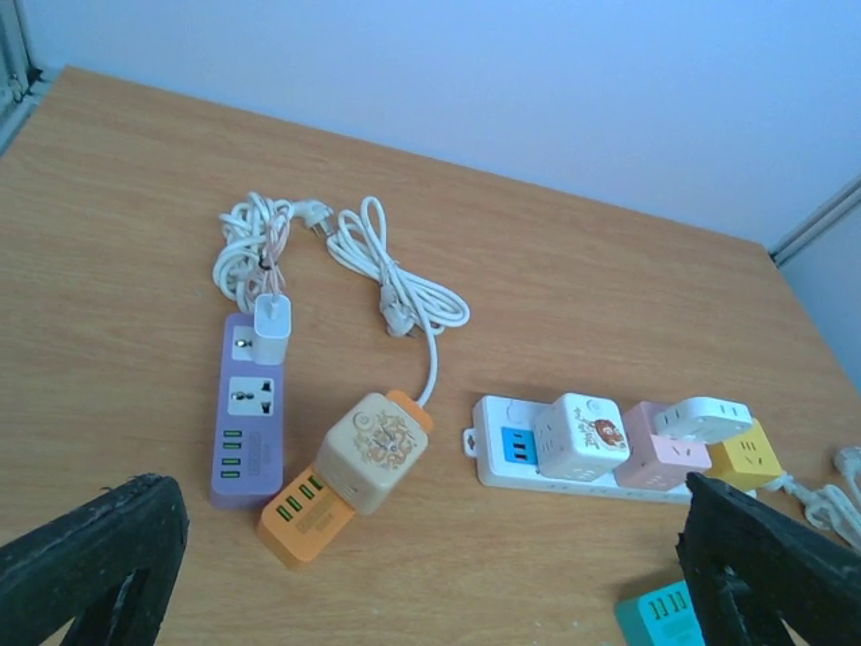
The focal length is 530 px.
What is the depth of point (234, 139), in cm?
63.0
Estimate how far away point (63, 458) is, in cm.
36.8
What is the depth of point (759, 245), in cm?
93.9
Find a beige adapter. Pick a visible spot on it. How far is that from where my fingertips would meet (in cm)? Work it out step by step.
Where the fingertips would meet: at (429, 505), depth: about 9.5 cm
Beige adapter: at (378, 440), depth: about 35.7 cm
Forward = object depth - fingertip depth = 35.7 - 9.5 = 26.2 cm
Right of the fingertips: about -3.3 cm
Down from the fingertips: about 4.9 cm
Total distance = sqrt(forward^2 + right^2 + down^2) = sqrt(26.2^2 + (-3.3)^2 + 4.9^2) = 26.9 cm
